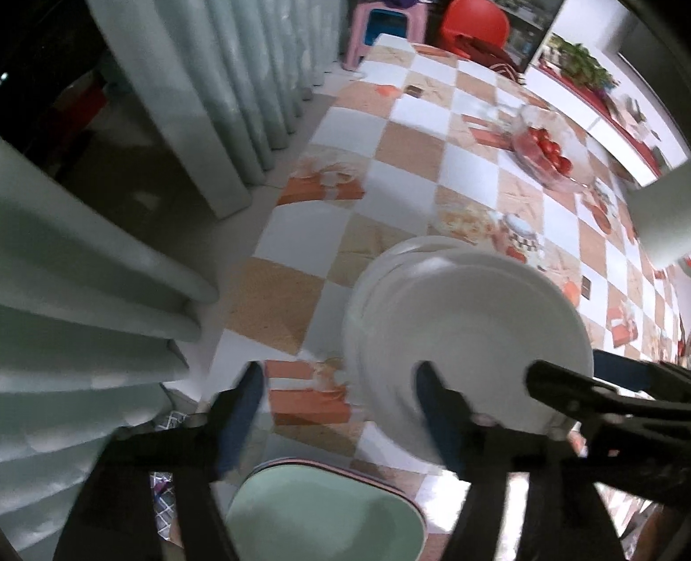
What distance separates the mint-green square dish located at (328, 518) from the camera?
5.6 in.
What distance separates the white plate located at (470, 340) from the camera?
5.6 in.
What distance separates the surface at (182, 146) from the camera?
18.6 in.
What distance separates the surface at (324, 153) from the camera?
9.4 in.
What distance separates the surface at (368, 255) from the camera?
8.5 in.
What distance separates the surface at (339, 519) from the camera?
5.6 in.
